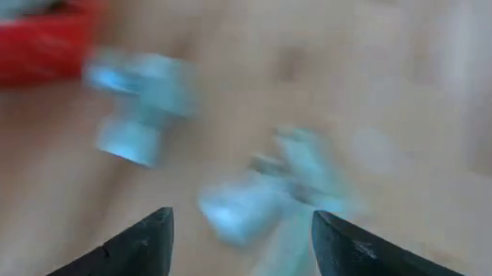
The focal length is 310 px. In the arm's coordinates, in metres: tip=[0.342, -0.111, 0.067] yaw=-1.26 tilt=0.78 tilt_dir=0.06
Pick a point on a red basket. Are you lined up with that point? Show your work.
Red basket: at (25, 52)
Where the gripper would land if lowered vertically: (210, 253)
Gap right in the image ≈ -0.105 m
Gap up in the image ≈ 0.095 m
Image right, in the arm's axes = (cos(yaw), sin(yaw)) = (cos(-1.26), sin(-1.26)) = (0.306, -0.952)
Image up, in the arm's axes = (-sin(yaw), cos(yaw)) = (0.952, 0.306)
Move = gap right × image right + gap up × image up = -0.105 × (0.306, -0.952) + 0.095 × (0.952, 0.306) = (0.058, 0.129) m
Goal = tip + move = (0.342, -0.111) + (0.058, 0.129) = (0.400, 0.018) m
Length of the move = √(0.058² + 0.129²) = 0.141 m
Lined up (within 0.02 m)? 0.141 ≥ 0.02, so no
